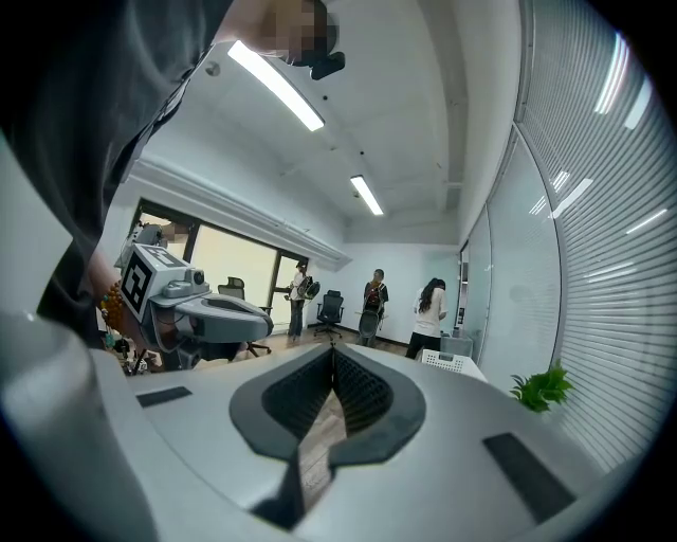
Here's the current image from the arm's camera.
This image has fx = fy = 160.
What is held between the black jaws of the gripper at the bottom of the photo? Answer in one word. Nothing
I want to know how far the surface at (368,174) is from the camera. Report lengths in metres. Around 2.9 m.
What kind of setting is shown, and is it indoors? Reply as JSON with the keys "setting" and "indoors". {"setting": "office", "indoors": true}
Need the closer of the basket seen at (453,363) and the surface at (317,268) to the camera. The basket seen at (453,363).
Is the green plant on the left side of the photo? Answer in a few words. No, it's on the right.
